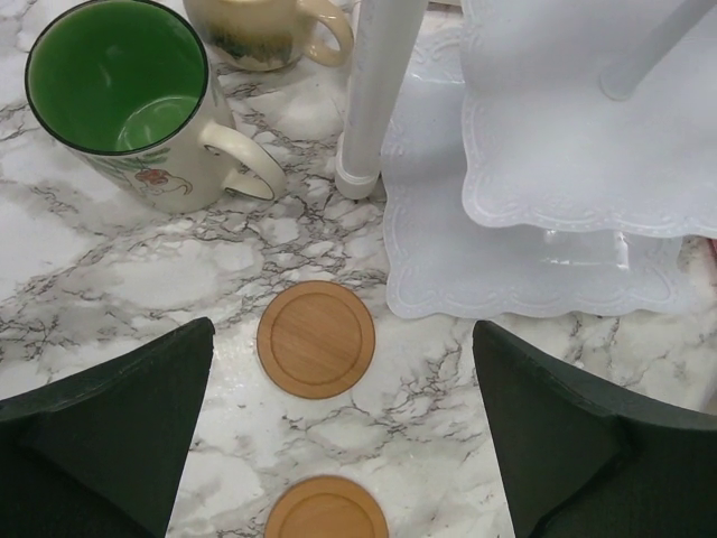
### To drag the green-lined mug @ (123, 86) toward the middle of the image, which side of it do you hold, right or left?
right

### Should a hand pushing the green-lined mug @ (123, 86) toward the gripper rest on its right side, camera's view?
no

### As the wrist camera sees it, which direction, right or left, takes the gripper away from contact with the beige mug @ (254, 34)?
right

